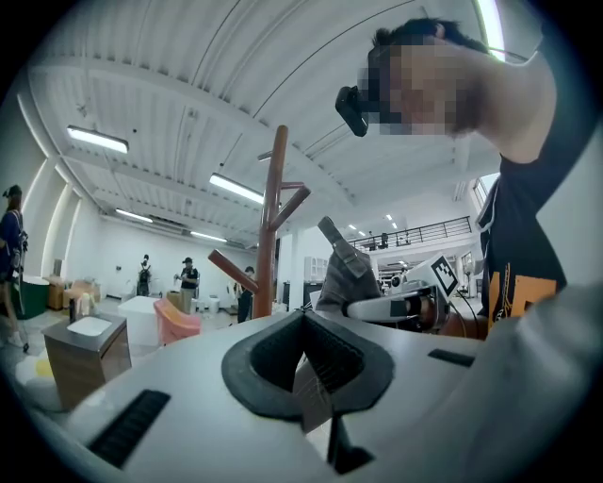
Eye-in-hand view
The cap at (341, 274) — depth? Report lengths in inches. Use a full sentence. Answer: The depth of the cap at (341, 274) is 6.9 in.
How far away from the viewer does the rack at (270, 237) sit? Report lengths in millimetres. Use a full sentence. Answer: Seen from the camera, the rack at (270, 237) lies at a depth of 253 mm.
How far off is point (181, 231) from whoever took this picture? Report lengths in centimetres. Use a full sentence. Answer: The distance from the camera to point (181, 231) is 393.7 cm.
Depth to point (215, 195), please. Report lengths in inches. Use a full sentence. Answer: Point (215, 195) is at a depth of 107.0 in.
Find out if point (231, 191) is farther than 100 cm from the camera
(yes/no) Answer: yes
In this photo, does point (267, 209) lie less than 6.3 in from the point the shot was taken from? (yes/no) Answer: no
